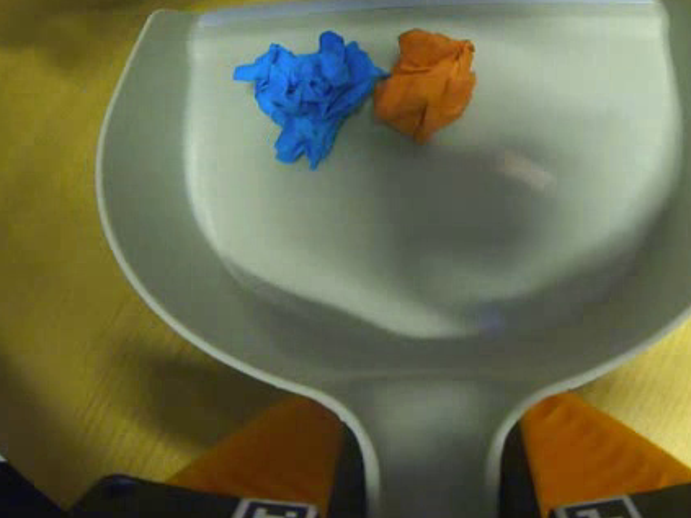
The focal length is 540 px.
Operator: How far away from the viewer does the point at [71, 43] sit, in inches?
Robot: about 9.6 in
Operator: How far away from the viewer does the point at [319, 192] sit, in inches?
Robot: about 6.9 in
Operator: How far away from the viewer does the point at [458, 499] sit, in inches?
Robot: about 3.9 in
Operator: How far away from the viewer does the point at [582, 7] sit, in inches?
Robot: about 5.8 in
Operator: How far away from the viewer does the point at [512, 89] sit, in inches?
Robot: about 6.4 in
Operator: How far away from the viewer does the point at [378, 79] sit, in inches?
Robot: about 6.7 in
